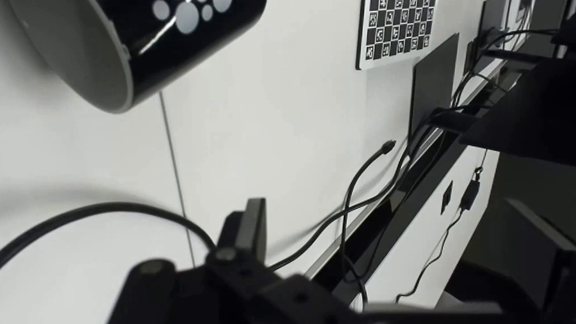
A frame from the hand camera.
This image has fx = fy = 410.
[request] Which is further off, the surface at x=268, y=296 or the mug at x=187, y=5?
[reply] the mug at x=187, y=5
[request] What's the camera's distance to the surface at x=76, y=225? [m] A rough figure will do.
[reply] 0.27 m
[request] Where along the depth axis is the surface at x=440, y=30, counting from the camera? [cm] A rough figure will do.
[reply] 75 cm
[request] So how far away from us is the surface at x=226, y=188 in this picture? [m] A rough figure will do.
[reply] 0.38 m
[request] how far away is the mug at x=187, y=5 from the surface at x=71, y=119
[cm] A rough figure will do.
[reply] 11 cm
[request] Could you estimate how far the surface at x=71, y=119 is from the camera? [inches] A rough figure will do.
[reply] 10 in
